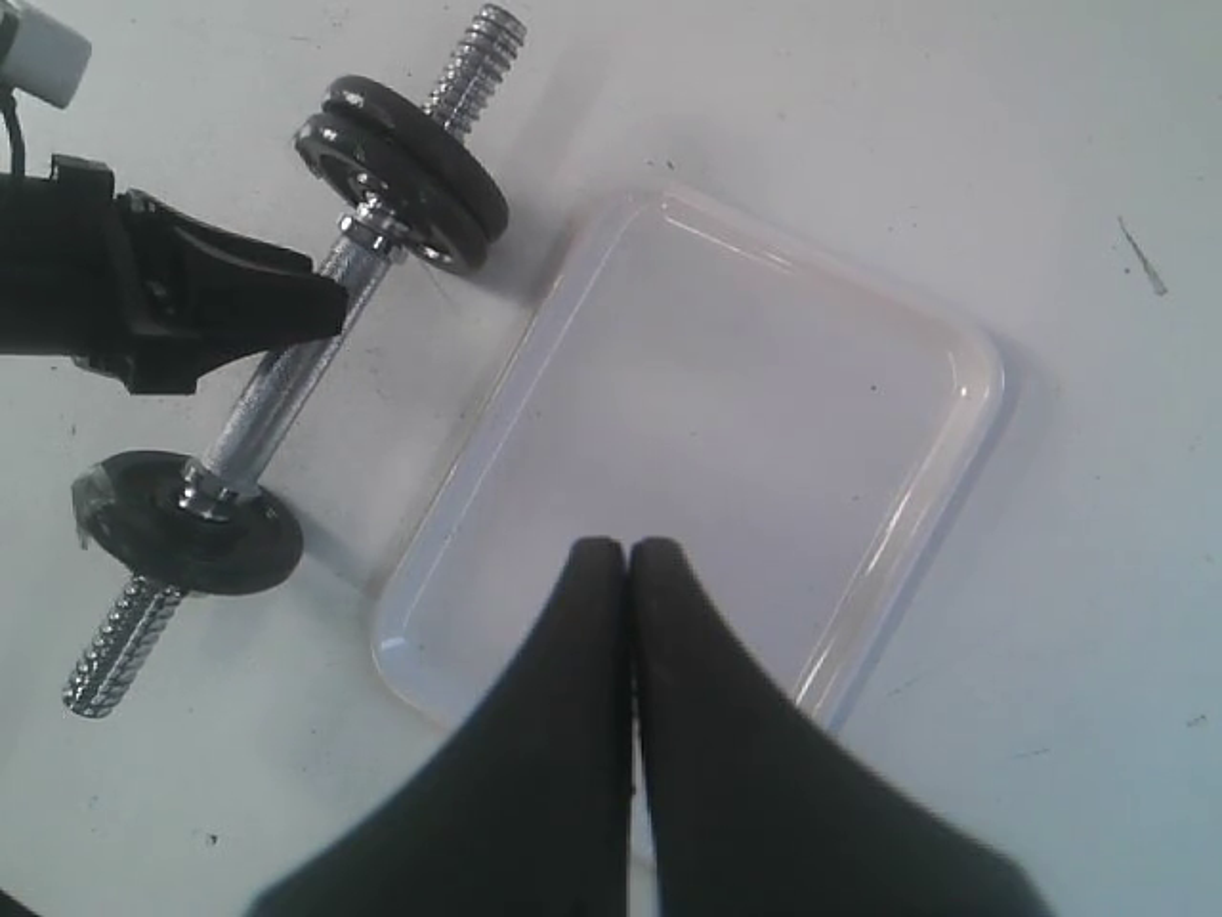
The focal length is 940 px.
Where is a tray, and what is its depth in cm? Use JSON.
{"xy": [764, 381], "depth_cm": 43.3}
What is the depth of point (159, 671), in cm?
46.1
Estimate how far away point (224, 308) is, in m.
0.342
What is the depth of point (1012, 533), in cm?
39.9
